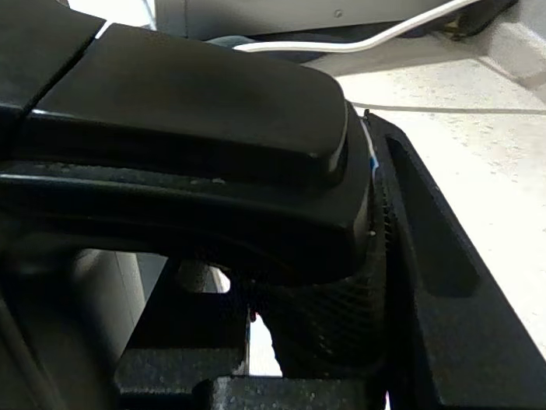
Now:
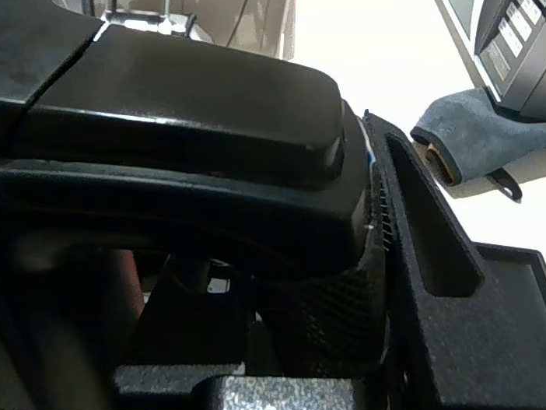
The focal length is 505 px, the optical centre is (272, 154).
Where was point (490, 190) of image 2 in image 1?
hidden
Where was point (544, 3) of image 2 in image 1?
out of view
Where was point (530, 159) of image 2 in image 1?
hidden
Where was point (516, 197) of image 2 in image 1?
hidden
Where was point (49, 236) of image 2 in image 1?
on the gripper
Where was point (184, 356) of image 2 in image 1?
on the gripper
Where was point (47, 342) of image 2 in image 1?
on the gripper
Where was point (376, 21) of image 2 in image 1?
out of view
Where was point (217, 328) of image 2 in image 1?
on the gripper
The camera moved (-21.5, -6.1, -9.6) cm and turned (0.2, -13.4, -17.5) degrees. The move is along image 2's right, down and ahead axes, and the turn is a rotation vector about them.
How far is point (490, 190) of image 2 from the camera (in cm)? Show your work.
In image 1: hidden, so can't triangulate
Depth by eye ≈ 51.2 cm
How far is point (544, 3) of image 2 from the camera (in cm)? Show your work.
In image 1: out of view, so can't triangulate
Depth by eye ≈ 50.2 cm
